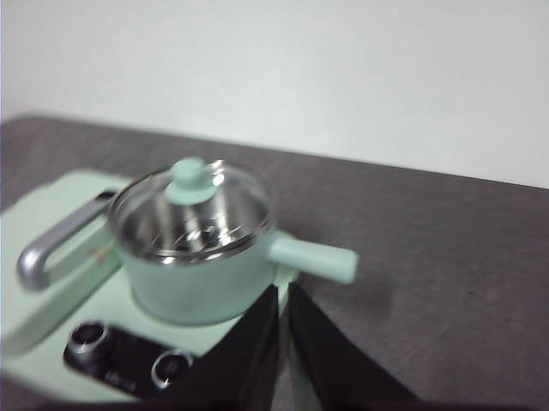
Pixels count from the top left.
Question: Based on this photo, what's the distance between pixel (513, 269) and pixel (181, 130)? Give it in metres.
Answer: Roughly 0.679 metres.

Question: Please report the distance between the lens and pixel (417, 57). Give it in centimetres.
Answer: Somewhere near 61.8 centimetres.

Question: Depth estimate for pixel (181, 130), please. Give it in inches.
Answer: About 33.9 inches from the camera.

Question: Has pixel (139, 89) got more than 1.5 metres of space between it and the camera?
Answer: no

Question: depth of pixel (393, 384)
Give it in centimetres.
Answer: Roughly 7.1 centimetres from the viewpoint.

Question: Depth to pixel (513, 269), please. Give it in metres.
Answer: Around 0.502 metres.

